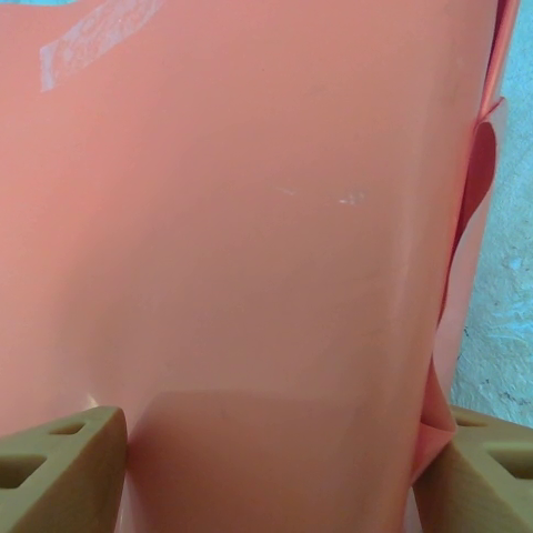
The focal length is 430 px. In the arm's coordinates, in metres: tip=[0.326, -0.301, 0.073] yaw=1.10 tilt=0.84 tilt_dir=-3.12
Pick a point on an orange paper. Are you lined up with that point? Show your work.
Orange paper: pixel (220, 222)
Where the gripper would land if it went straight down: (263, 421)
Gap right in the picture ≈ -0.003 m
Gap up in the picture ≈ 0.040 m
Picture right, in the arm's axes = (cos(yaw), sin(yaw)) = (cos(1.10), sin(1.10)) = (0.454, 0.891)
Picture up, in the arm's axes = (-sin(yaw), cos(yaw)) = (-0.891, 0.454)
Move = gap right × picture right + gap up × picture up = -0.003 × (0.454, 0.891) + 0.040 × (-0.891, 0.454) = (-0.037, 0.015) m
Target = tip + move = (0.326, -0.301) + (-0.037, 0.015) = (0.289, -0.286) m
Distance to move = √((-0.037)² + 0.015²) = 0.040 m
Lined up (within 0.02 m)? 0.040 ≥ 0.02, so no
